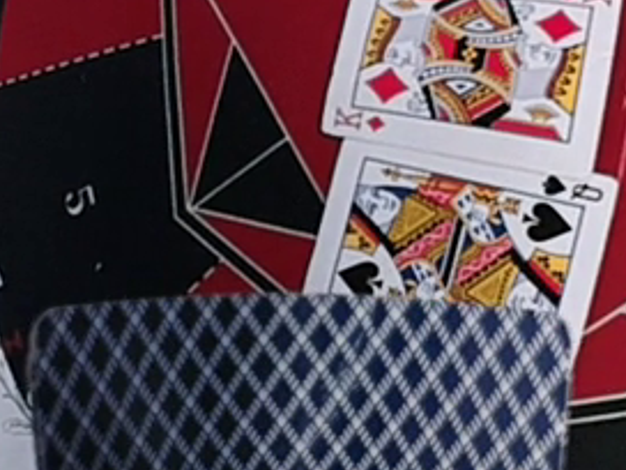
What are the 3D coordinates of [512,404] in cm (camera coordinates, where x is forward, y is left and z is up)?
(7.1, -1.9, -1.6)

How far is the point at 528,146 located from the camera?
0.715ft

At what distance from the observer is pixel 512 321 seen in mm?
71

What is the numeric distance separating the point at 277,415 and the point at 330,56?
194 mm

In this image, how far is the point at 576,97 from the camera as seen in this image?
21.3cm

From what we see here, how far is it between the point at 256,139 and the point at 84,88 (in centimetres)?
8.1

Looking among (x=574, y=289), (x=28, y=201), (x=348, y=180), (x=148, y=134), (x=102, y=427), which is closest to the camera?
(x=102, y=427)

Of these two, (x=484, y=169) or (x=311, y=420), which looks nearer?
(x=311, y=420)

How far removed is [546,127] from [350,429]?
165mm

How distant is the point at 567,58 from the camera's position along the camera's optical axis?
21.5 cm

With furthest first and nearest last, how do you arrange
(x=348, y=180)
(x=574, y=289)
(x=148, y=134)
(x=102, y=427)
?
(x=148, y=134) > (x=348, y=180) > (x=574, y=289) > (x=102, y=427)

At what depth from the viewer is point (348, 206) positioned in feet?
0.78

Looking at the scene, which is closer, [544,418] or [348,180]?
[544,418]

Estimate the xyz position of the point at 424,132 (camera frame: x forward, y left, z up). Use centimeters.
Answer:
(23.1, -3.3, 3.1)

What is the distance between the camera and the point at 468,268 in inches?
8.74

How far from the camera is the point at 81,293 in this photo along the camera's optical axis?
0.28m

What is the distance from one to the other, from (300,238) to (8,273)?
0.418 ft

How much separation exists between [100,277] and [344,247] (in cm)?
9.4

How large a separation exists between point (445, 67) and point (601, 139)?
0.167 ft

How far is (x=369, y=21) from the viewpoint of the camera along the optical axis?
0.24 meters

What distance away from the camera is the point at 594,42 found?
213 mm

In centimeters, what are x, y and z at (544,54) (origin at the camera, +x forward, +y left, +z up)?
(21.8, -6.7, 5.3)

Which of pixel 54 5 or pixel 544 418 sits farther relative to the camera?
pixel 54 5
